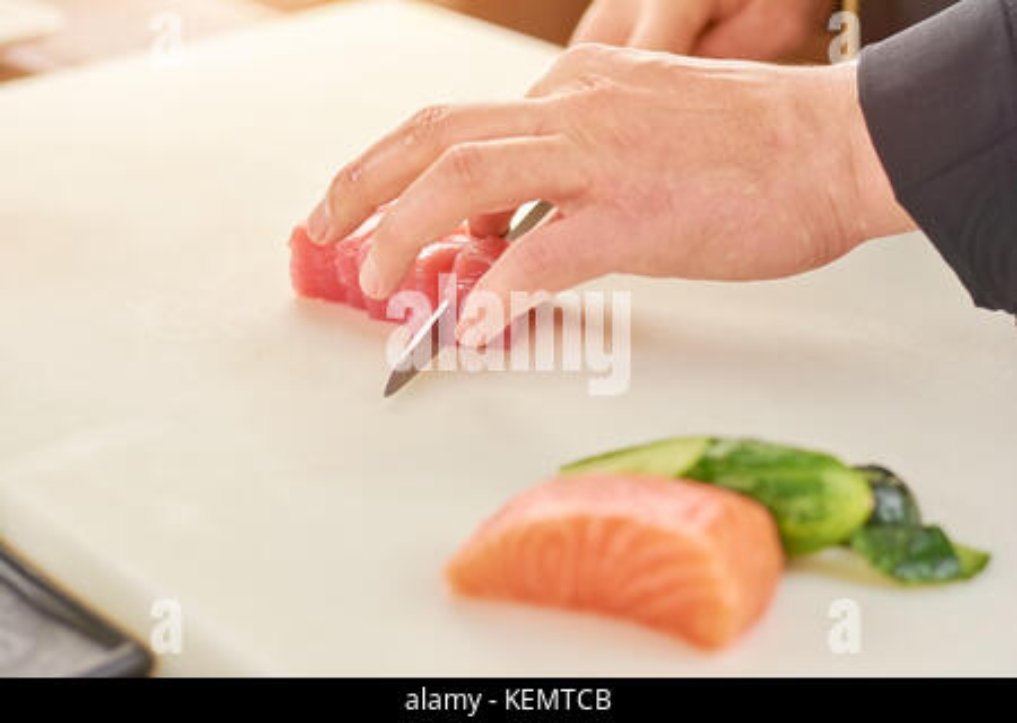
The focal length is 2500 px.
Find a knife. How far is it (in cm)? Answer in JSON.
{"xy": [448, 312], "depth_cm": 80.7}
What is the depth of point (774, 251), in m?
0.790
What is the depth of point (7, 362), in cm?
79.8
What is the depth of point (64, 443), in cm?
75.0
